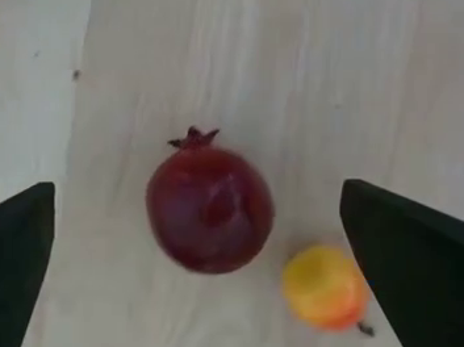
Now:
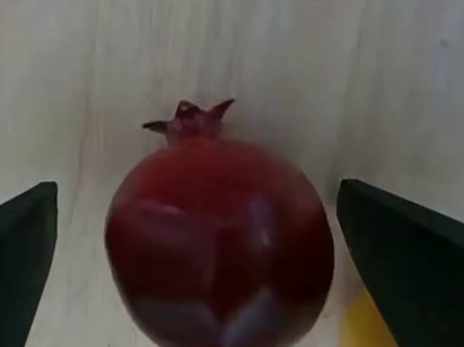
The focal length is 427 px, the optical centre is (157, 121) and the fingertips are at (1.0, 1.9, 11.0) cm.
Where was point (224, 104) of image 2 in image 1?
[214, 132]
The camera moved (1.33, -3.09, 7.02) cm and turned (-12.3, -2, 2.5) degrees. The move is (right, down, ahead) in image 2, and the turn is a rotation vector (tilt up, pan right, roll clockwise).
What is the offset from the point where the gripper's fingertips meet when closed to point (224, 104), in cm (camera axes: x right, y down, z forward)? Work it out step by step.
In image 1: (214, 132)
Lens distortion: small
Corrected for the turn = (214, 132) rotated by (12.3, 2, -2.5) degrees = (229, 36)
Parallax in y = 36 - 104 = -68 px
Pixels from centre = 36 - 121 = -85 px
Depth = (focal length · move down - pixels from centre · move ahead) / parallax = (427 · (-3.09) - (-85) · 7.02) / (-68) = (-1319.43 - (-596.7)) / (-68) = -722.73 / (-68) = 10.6 cm
Right of the camera = (x - centre x) · depth / focal length = (224 - 157) · 10.6 / 427 = 1.7 cm
Down from the camera = (y - centre y) · depth / focal length = (104 - 121) · 10.6 / 427 = -0.4 cm
From the fingertips = (right, down, depth) - fingertips = (1.7, -0.4, 10.6) - (1.0, 1.9, 11.0) = (0.7, -2.3, -0.4) cm
Is that point where the fingertips would close? no
